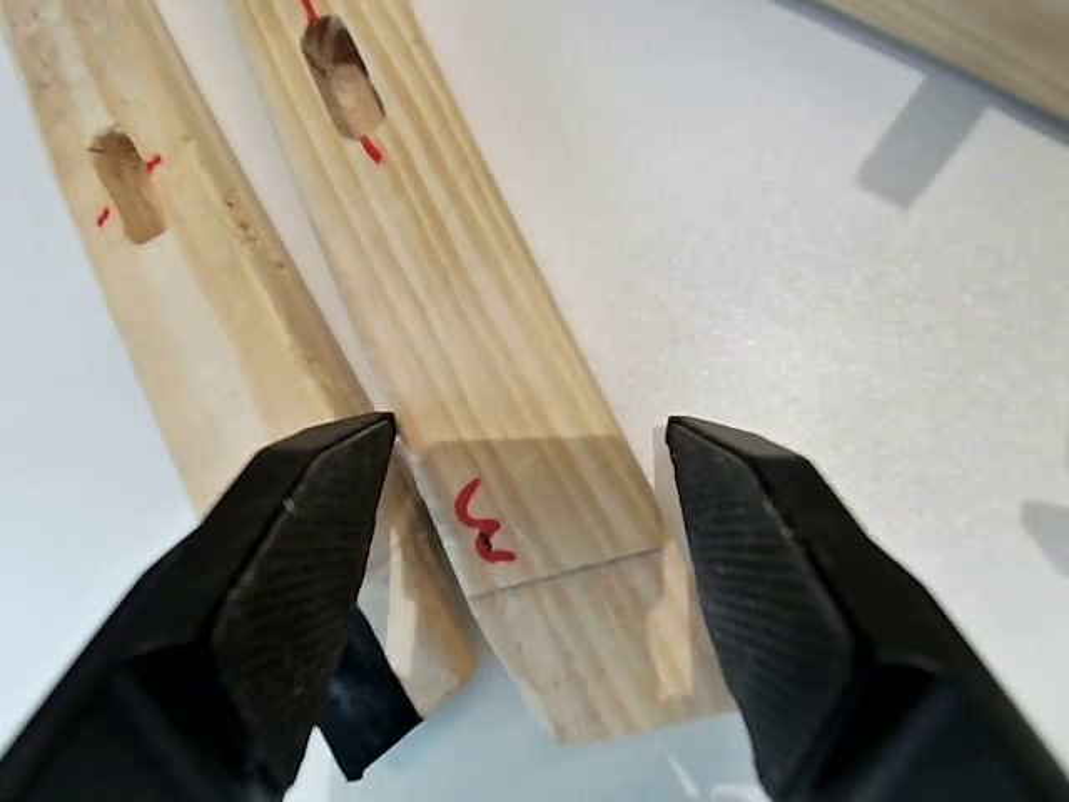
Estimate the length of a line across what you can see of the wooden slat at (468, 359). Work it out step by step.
Physical span ≈ 4.0 cm
Opposite edges: (379, 402), (558, 316)
Span in pixels = √((558 − 379)² + (402 − 316)²) = 199 px
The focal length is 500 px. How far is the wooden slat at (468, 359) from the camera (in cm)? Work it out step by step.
Depth = focal length × physical span / span in pixels = 500 × 4.0 / 199 = 10.1 cm
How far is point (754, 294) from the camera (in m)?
0.100
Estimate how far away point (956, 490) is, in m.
0.087
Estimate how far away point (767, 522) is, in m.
0.064
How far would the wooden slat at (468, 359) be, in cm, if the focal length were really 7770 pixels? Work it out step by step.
Depth = focal length × physical span / span in pixels = 7770 × 4.0 / 199 = 156.2 cm
